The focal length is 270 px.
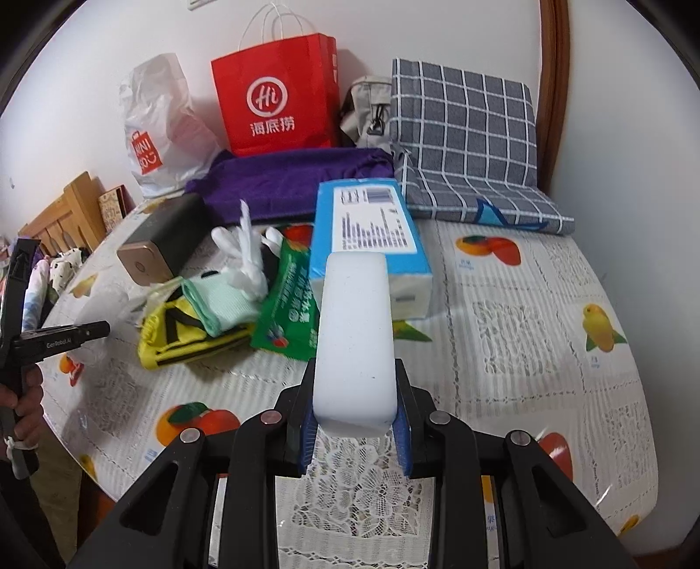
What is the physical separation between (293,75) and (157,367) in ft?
1.625

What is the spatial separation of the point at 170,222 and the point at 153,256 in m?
0.050

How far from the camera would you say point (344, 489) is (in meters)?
0.137

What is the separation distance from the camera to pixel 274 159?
459mm

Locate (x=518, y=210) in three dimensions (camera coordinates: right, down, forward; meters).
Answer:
(0.215, -0.115, 0.296)

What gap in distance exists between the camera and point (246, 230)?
0.689 ft

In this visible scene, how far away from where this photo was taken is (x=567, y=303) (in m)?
0.226

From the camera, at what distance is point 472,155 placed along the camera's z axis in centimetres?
37.3

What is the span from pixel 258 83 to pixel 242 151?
6.19 inches

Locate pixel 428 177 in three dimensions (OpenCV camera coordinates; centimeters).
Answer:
(11.0, -18.2, 37.0)

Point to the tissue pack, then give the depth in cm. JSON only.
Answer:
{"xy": [372, 228], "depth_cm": 21.7}

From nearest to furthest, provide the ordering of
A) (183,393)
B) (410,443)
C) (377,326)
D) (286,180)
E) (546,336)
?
(410,443) < (377,326) < (183,393) < (546,336) < (286,180)

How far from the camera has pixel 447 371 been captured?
0.621 feet

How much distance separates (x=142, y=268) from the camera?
0.824ft

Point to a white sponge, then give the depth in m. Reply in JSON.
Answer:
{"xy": [354, 342], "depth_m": 0.096}

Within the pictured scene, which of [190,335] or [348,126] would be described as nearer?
[190,335]

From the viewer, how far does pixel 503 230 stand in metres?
0.311

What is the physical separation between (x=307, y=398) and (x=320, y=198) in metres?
0.220

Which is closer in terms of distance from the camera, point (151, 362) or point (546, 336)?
point (151, 362)
